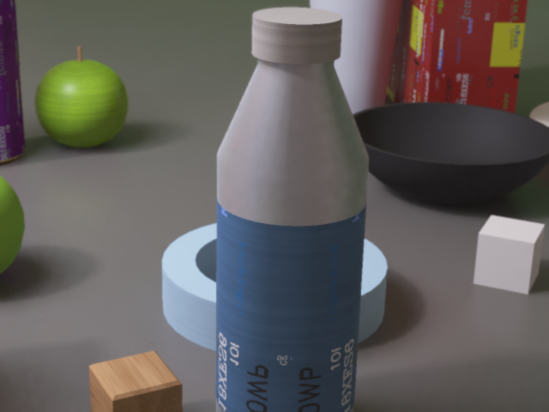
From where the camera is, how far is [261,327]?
35.7 centimetres

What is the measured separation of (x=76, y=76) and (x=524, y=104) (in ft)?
1.25

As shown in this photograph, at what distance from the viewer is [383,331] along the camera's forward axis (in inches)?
18.77

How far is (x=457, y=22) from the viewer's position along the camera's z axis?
0.71m

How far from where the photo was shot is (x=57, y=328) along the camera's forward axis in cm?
47.2

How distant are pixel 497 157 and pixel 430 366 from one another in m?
0.27

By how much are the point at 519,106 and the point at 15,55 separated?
41.5 centimetres

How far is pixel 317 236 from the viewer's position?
34.4cm

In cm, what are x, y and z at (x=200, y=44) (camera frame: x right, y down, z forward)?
(-7.5, -16.4, 104.3)

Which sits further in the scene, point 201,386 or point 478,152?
point 478,152

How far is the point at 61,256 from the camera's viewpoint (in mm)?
547

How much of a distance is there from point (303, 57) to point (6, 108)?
38.1 cm

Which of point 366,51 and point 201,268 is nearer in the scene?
point 201,268

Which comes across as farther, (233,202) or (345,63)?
(345,63)

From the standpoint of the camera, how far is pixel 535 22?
1.19m

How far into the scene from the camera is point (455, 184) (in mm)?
596

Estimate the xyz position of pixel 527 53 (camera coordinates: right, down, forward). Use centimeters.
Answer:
(25.6, -15.4, 103.9)
